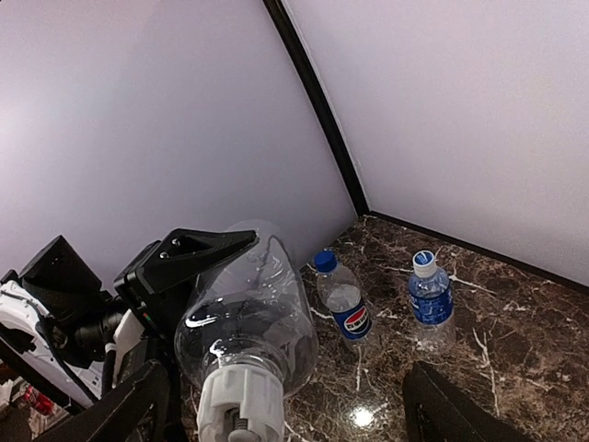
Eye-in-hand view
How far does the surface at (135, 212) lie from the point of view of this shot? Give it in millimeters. Approximately 627 millimeters.
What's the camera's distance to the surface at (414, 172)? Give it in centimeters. It's 67.0 centimeters away.
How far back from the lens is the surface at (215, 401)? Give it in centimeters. Around 10.1 centimeters.
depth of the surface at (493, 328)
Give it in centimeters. 44.5 centimeters from the camera.
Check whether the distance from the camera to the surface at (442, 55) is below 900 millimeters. yes
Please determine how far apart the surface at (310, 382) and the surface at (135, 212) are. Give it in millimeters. Best guess: 495 millimeters.
